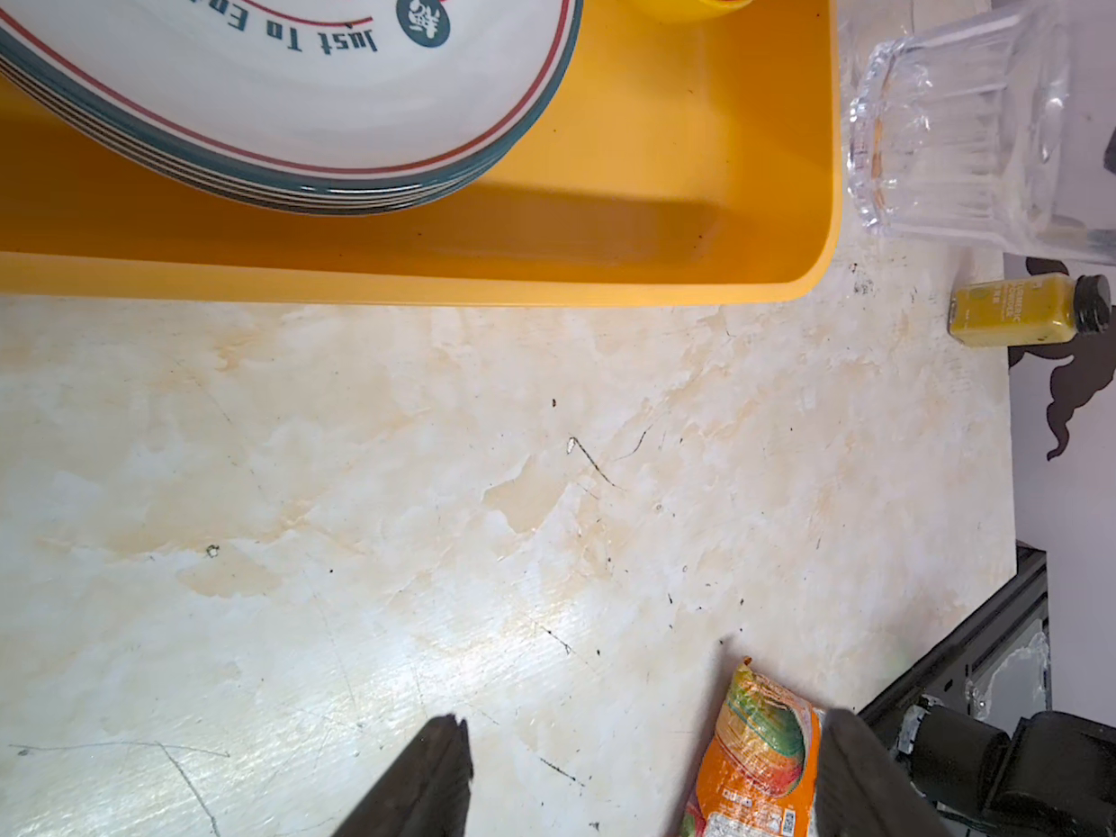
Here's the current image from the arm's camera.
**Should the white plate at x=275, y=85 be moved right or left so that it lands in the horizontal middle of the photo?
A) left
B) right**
B

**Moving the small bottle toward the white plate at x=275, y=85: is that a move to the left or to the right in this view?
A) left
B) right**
A

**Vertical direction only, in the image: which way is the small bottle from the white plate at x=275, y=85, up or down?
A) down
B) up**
A

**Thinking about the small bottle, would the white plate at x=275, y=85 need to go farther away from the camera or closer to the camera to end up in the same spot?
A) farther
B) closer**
A

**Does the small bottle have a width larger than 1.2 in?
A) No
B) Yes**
B

